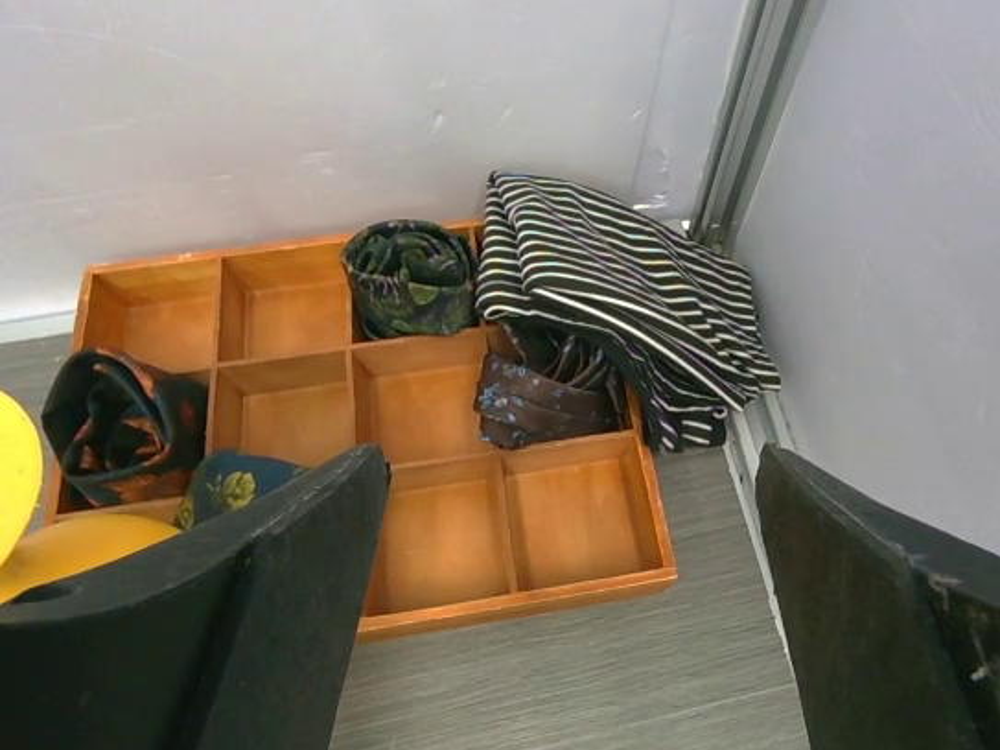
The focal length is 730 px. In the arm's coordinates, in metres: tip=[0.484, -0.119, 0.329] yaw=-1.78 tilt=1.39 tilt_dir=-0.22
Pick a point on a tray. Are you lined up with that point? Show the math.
Tray: pixel (492, 533)
Where the gripper would land if lowered straight down: (552, 667)
Gap right in the image ≈ -0.038 m
Gap up in the image ≈ 0.077 m
Image right, in the arm's axes = (cos(yaw), sin(yaw)) = (cos(-1.78), sin(-1.78)) = (-0.208, -0.978)
Image up, in the arm's axes = (-sin(yaw), cos(yaw)) = (0.978, -0.208)
Move = gap right × image right + gap up × image up = -0.038 × (-0.208, -0.978) + 0.077 × (0.978, -0.208) = (0.083, 0.021) m
Goal = tip + move = (0.484, -0.119) + (0.083, 0.021) = (0.567, -0.098) m
Length of the move = √(0.083² + 0.021²) = 0.086 m
Lined up (within 0.02 m)? 0.086 ≥ 0.02, so no
